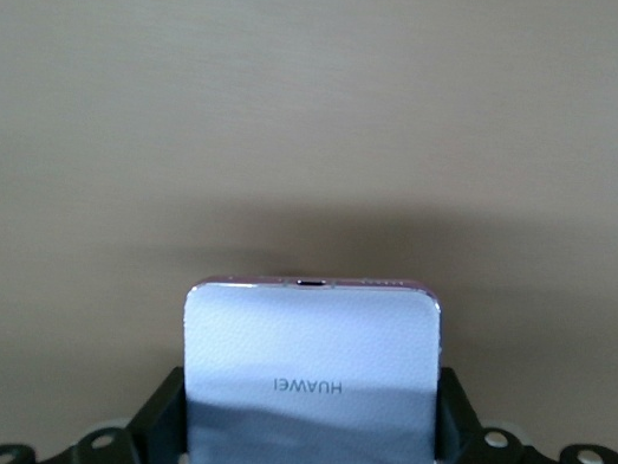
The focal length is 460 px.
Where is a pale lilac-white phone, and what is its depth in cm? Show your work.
Pixel: (312, 373)
Opposite edges: (186, 382), (436, 382)
Apparent size = 436 − 186 = 250 px
Actual size ≈ 6.9 cm
Distance from the camera = focal length × actual size / apparent size = 460 × 6.9 / 250 = 12.7 cm
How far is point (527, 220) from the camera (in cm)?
19.4
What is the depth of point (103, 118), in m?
0.183
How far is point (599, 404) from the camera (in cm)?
20.7
